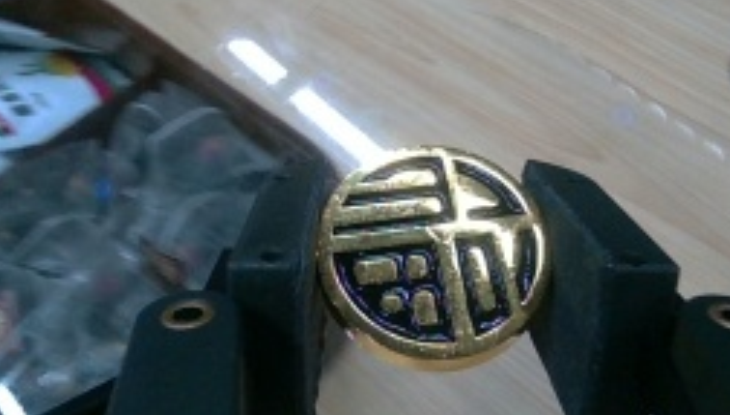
> How much greater is the camera distance to the point at (320, 120) than to the point at (21, 192) in mm? Just the number.
83
> How far is it from the point at (285, 242) over to the point at (21, 192) in mm? Just the number.
185
> What's the distance to the point at (189, 372) from the camera position in mm? Just the number.
61
> Do you think the point at (99, 335) or the point at (285, 242) is closer to the camera?
point at (285, 242)
> Please verify whether the lens is less than 100 mm from the point at (210, 364). True or false?
true
> Is distance camera to the point at (291, 375) smaller than 30 mm? True or false?
false
> Tell me how far it is between the point at (99, 335) and the point at (320, 120). Measure in mm. Just the number.
152
